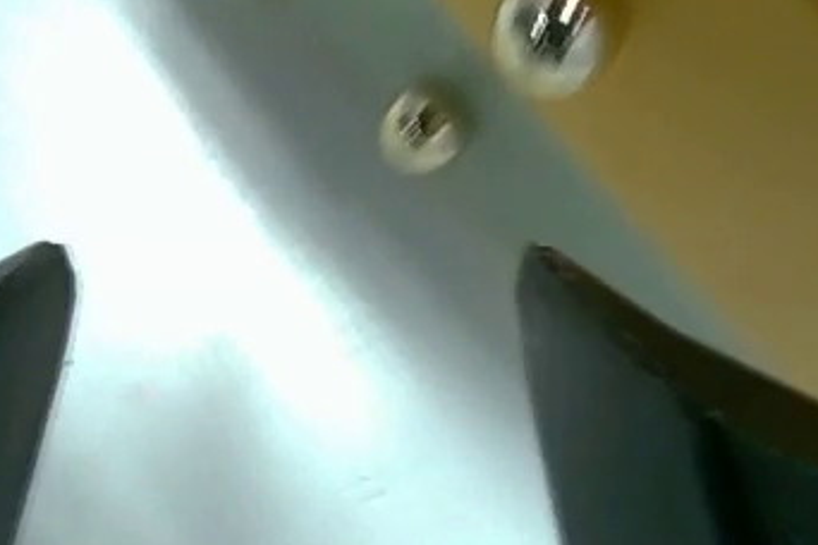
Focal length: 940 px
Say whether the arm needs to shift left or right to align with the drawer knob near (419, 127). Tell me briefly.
For the drawer knob near (419, 127), it's right.

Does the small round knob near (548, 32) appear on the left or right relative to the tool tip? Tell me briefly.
right

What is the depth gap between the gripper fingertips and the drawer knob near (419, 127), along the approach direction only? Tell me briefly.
Looks like 7.6 cm.

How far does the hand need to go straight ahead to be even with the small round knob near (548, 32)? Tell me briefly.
3.7 cm along the approach axis.

